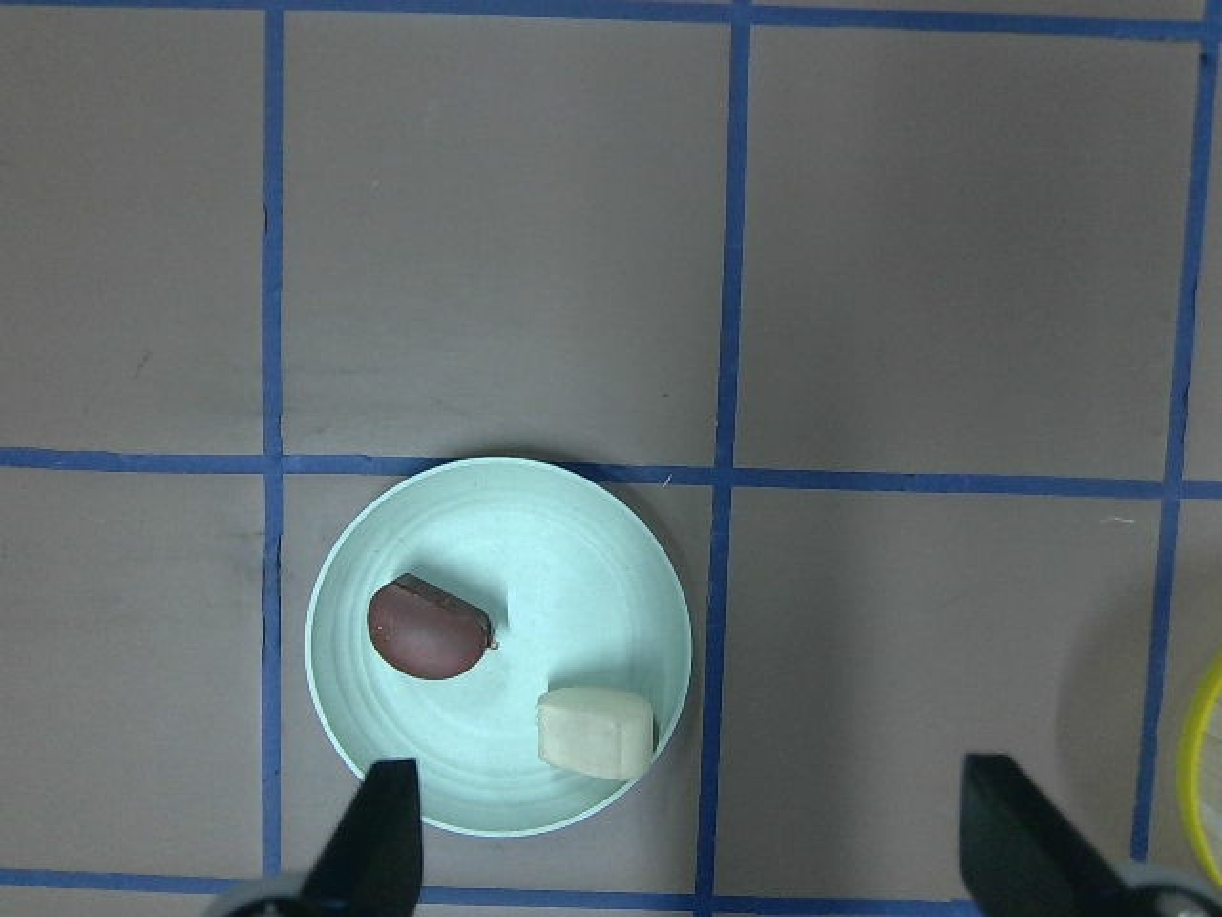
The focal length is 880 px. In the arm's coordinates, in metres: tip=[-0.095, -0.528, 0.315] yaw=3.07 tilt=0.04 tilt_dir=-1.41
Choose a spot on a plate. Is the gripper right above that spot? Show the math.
Plate: at (520, 535)
Going straight down, the gripper lands at: (646, 535)
Offset right in the picture ≈ -0.067 m
Offset up in the picture ≈ -0.003 m
Picture right, in the arm's axes = (cos(yaw), sin(yaw)) = (cos(3.07), sin(3.07)) = (-0.997, 0.072)
Picture up, in the arm's axes = (-sin(yaw), cos(yaw)) = (-0.072, -0.997)
Move = offset right * picture right + offset up * picture up = -0.067 * (-0.997, 0.072) + (-0.003) * (-0.072, -0.997) = (0.067, -0.002) m
Target = tip + move = (-0.095, -0.528) + (0.067, -0.002) = (-0.028, -0.530) m
Distance to move = sqrt(0.067^2 + (-0.002)^2) = 0.067 m
Lined up (within 0.02 m)? 0.067 >= 0.02, so no
